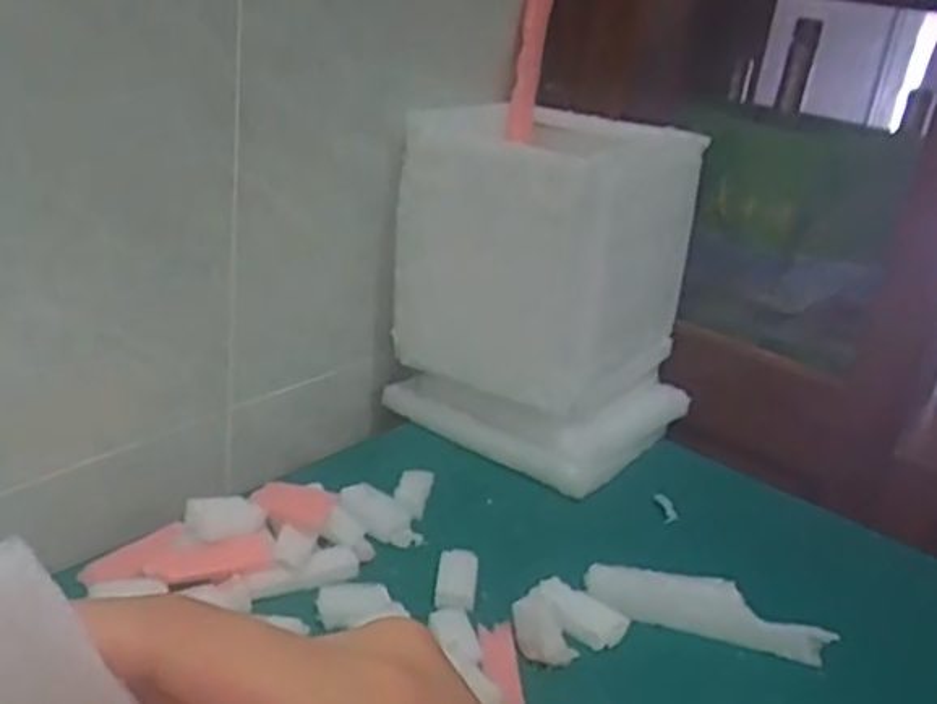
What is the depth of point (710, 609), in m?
0.689
